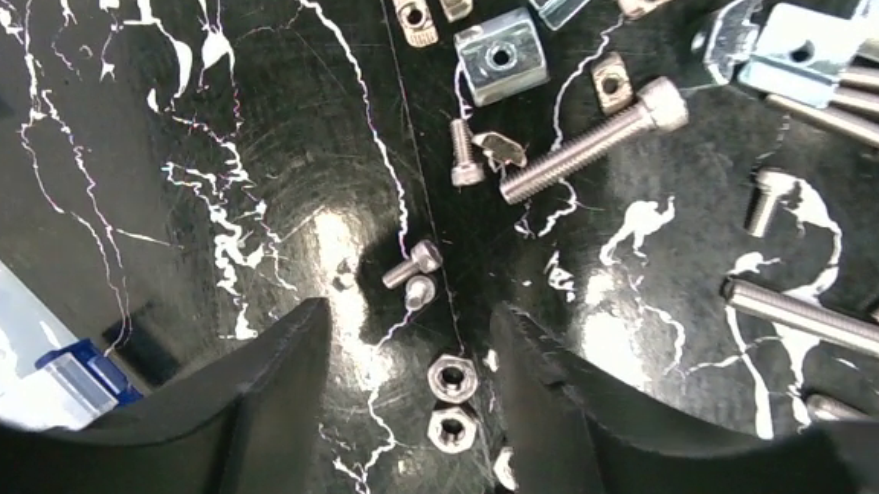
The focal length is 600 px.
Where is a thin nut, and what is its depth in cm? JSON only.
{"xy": [414, 17], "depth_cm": 15.3}
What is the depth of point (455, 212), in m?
0.164
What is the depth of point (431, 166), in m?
0.162
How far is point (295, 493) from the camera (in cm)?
11.0
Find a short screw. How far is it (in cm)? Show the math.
Position in the image: (469, 171)
Edges: (466, 122), (468, 184)
Apparent size = √((468 − 466)² + (184 − 122)²) = 62 px
Actual size ≈ 1.7 cm
Distance from the camera = focal length × actual size / apparent size = 600 × 1.7 / 62 = 16.5 cm
